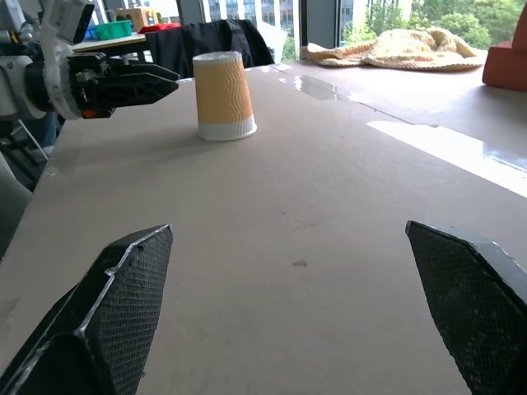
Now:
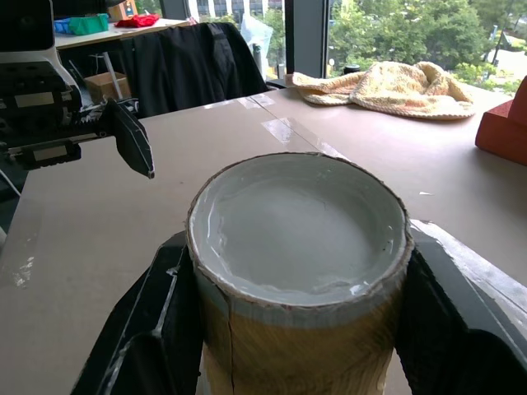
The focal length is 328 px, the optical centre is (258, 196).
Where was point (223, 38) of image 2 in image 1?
[241, 32]
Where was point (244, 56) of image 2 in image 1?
[261, 49]
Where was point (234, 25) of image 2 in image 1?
[251, 22]
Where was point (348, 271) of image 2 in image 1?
out of view
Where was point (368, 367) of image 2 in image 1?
on the gripper
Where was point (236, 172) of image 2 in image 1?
moved
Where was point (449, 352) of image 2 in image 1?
on the gripper
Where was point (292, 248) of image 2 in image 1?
out of view
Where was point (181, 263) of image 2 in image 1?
on the gripper
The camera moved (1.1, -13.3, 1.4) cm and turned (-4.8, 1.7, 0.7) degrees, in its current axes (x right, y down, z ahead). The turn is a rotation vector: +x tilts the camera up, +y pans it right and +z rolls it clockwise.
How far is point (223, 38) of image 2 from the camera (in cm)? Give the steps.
Match in image 1: (241, 32)
Lens distortion: small
Without the rotation = (241, 32) rotated by (4.8, -1.7, -0.7) degrees = (228, -4)
Shift in y = -4 - 38 = -42 px
Pixels from centre = -4 - 196 = -200 px
Depth = (focal length * move down - pixels from centre * move ahead) / shift = (328 * (-13.3) - (-200) * 1.4) / (-42) = (-4362.4 - (-280)) / (-42) = -4082.4 / (-42) = 97.2 cm
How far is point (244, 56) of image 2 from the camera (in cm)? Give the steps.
Match in image 1: (261, 49)
Lens distortion: small
Without the rotation = (261, 49) rotated by (4.8, -1.7, -0.7) degrees = (249, 15)
Shift in y = 15 - 56 = -41 px
Pixels from centre = 15 - 196 = -181 px
Depth = (focal length * move down - pixels from centre * move ahead) / shift = (328 * (-13.3) - (-181) * 1.4) / (-41) = (-4362.4 - (-253.4)) / (-41) = -4109 / (-41) = 100.2 cm
